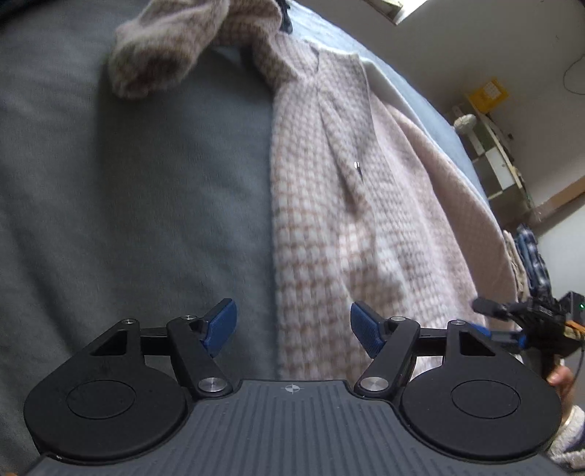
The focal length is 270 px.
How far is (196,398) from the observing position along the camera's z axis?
0.204ft

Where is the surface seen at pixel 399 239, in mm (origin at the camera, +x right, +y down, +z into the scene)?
(103, -1, 258)

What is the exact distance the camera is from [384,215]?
26.0cm

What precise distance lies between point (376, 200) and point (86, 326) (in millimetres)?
255

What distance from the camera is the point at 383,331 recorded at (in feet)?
0.33

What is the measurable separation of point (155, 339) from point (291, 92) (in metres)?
0.26

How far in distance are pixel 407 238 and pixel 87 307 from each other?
0.904 feet

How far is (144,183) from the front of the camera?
14.5 centimetres

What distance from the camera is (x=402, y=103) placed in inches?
17.65

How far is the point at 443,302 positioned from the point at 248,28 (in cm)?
37.0

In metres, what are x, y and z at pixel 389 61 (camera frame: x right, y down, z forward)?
(0.566, -1.072, 1.327)

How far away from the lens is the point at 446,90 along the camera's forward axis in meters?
1.45

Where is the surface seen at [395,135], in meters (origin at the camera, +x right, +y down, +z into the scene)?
(0.158, -0.164, 0.389)

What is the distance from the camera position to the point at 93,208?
120 millimetres

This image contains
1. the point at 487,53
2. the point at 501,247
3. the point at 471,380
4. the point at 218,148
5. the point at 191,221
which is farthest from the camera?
the point at 487,53

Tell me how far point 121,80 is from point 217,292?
0.539 feet

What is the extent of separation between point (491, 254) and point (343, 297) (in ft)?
1.12

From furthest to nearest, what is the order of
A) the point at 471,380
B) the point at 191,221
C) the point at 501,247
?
the point at 501,247, the point at 191,221, the point at 471,380

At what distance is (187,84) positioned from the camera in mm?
194

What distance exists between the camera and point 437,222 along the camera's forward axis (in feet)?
1.14

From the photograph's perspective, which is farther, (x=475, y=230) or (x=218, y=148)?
(x=475, y=230)

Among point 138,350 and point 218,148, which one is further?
point 218,148

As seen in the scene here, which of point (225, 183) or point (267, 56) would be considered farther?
point (267, 56)
